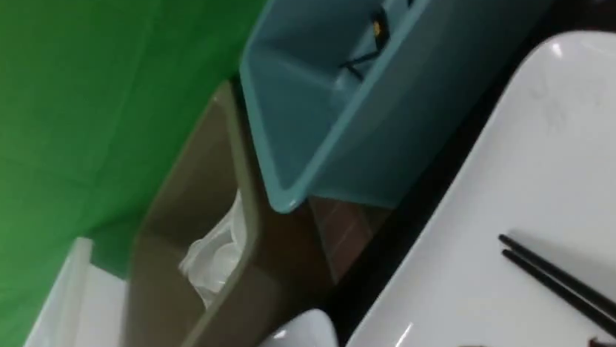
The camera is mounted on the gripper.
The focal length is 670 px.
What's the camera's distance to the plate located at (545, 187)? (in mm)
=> 334
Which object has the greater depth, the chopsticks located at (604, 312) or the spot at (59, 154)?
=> spot at (59, 154)
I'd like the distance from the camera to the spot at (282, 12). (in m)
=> 0.622
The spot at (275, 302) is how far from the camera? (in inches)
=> 18.6
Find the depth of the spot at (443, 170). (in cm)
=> 40.2
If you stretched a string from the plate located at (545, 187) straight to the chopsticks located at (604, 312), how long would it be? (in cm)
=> 7.6
